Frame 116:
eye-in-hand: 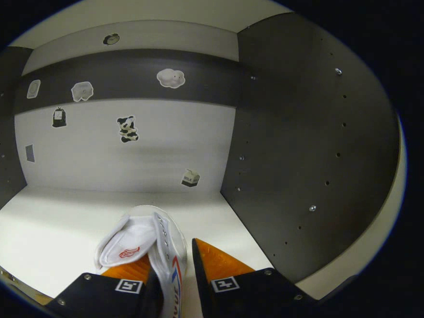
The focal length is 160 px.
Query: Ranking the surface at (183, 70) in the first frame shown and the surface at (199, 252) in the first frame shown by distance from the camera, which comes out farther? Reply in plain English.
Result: The surface at (183, 70) in the first frame shown, I'd say.
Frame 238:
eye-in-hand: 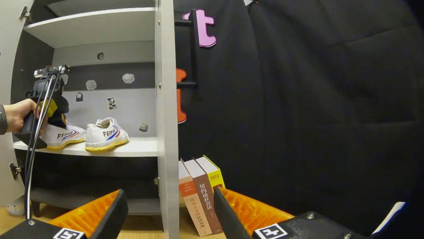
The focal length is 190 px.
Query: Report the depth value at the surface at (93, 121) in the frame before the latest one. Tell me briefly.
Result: Maybe 20.3cm.
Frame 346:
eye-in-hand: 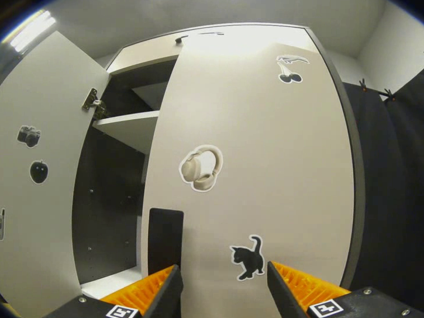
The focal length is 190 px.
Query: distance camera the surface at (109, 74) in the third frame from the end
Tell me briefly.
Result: 18.4cm.
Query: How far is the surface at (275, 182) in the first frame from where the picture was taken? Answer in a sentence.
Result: It's roughly 19.4cm from the lens.
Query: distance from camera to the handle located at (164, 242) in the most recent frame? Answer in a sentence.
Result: It's roughly 16.2cm from the lens.
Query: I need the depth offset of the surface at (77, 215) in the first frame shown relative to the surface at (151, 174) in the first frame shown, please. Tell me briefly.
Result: Something like -11.3cm.
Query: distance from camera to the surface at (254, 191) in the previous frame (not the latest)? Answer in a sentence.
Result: The depth is 104.0cm.
